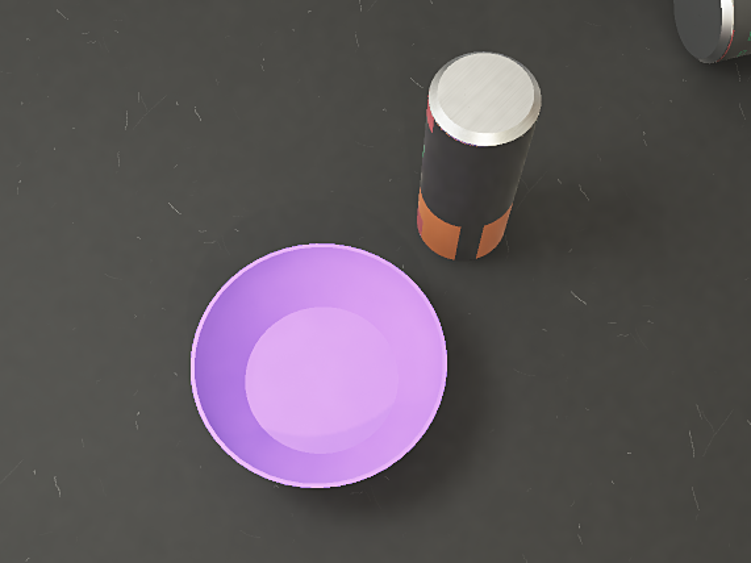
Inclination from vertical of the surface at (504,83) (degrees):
90°
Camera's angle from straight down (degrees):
24°
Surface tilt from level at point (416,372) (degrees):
52°
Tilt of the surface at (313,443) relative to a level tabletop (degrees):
0°
